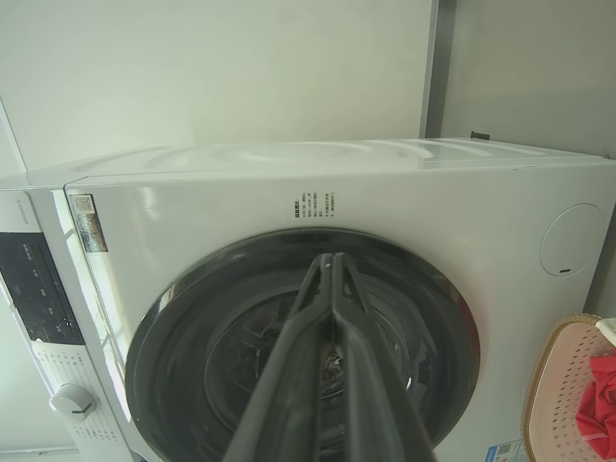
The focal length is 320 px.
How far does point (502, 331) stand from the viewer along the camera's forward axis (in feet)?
1.465

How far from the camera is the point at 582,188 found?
0.384m

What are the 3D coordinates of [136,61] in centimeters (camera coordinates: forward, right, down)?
(86.5, -42.3, -42.0)

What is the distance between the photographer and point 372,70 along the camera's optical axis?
2.936 feet

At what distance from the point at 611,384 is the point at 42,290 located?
76.0 centimetres

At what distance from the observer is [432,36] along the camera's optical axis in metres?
0.872

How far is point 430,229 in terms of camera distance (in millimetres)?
398

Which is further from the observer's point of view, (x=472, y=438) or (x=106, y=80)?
(x=106, y=80)

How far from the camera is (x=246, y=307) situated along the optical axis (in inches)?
17.06

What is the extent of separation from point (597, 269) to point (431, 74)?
0.697 m

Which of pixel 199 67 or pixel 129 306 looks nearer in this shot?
pixel 129 306

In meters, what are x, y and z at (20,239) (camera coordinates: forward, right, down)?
(0.433, -0.362, 0.012)

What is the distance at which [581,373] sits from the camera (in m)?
0.390

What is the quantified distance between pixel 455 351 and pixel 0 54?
1211mm

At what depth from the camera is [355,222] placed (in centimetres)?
39.3

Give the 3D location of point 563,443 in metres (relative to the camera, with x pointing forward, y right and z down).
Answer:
(0.409, 0.391, 0.327)

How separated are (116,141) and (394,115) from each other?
0.772 meters

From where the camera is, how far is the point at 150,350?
42.0cm

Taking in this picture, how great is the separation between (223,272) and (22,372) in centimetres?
111.4

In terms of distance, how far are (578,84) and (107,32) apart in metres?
1.028

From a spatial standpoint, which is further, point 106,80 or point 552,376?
point 106,80
